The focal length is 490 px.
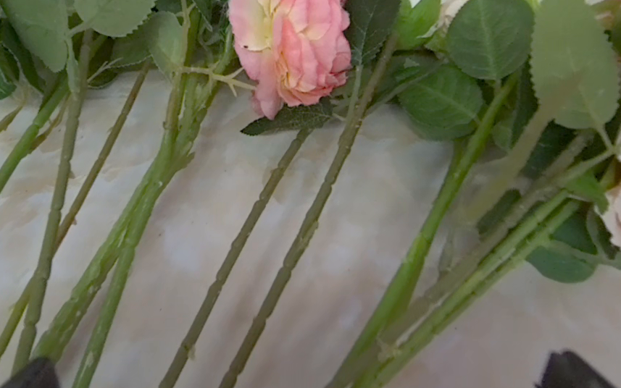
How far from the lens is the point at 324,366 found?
0.626 ft

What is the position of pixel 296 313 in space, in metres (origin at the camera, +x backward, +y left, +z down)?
(-0.201, 0.006, 0.042)

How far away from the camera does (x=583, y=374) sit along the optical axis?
9.2 centimetres

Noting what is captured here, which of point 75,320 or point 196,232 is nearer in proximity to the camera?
point 75,320

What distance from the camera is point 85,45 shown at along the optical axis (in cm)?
19.7

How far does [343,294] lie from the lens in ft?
0.678

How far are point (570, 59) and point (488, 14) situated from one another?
80mm

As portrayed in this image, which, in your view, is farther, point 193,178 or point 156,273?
point 193,178

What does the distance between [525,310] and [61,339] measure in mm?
175

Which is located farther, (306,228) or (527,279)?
(527,279)

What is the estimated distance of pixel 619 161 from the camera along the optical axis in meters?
0.184

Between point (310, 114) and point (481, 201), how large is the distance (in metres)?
0.089

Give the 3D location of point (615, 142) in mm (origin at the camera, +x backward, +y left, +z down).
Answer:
(-165, -102, -17)

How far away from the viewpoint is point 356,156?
246 millimetres

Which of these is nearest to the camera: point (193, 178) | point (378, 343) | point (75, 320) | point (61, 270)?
point (378, 343)

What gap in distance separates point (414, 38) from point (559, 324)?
133 millimetres

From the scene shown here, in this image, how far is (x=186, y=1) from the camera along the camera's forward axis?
0.688 feet

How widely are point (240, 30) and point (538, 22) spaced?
0.391ft

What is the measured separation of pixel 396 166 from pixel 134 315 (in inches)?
5.22

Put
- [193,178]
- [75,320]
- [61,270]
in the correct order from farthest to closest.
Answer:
1. [193,178]
2. [61,270]
3. [75,320]

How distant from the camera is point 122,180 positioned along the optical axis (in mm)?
230

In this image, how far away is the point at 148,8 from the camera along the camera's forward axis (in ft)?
0.649

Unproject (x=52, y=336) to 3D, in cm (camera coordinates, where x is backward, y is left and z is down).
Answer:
(-17.2, 8.7, 4.3)
